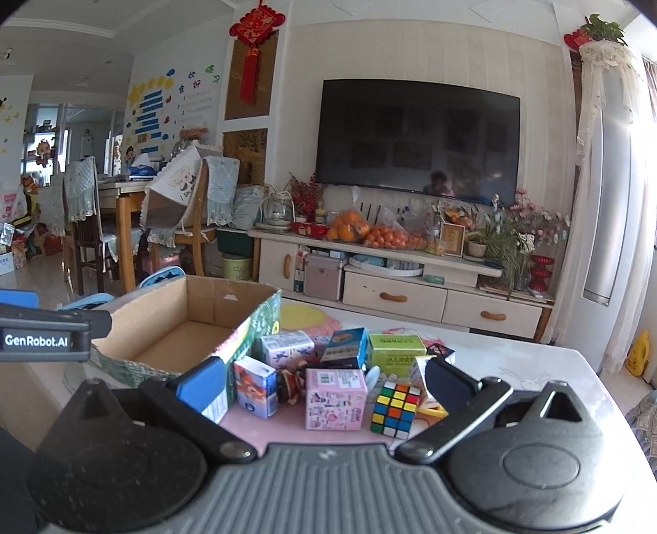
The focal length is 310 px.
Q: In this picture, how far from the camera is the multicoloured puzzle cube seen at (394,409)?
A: approx. 0.33 m
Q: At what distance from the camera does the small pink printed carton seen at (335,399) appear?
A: approx. 0.33 m
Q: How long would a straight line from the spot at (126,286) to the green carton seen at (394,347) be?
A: approx. 1.76 m
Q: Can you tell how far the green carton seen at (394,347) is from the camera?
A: approx. 0.43 m
